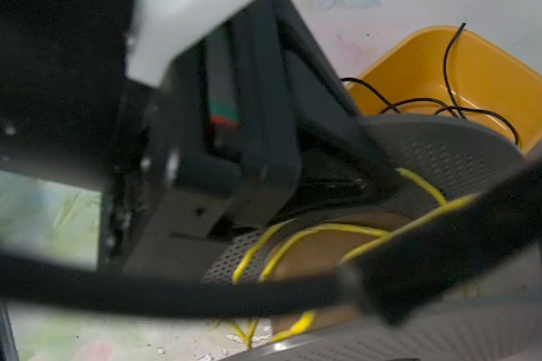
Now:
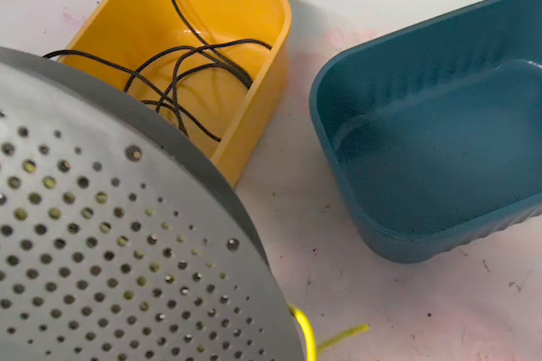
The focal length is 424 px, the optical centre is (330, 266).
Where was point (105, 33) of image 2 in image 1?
[383, 71]
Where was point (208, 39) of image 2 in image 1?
[457, 100]
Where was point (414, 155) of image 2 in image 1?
out of view
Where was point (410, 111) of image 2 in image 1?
out of view
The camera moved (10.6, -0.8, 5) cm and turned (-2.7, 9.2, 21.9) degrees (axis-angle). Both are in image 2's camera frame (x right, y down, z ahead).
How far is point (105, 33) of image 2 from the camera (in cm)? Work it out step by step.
In image 1: (383, 71)
Lens distortion: small, but non-square pixels can throw off triangulation
Estimated depth ≈ 36.5 cm
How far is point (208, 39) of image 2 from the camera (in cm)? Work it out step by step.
In image 1: (457, 100)
Lens distortion: small, but non-square pixels can throw off triangulation
Estimated depth ≈ 42.0 cm
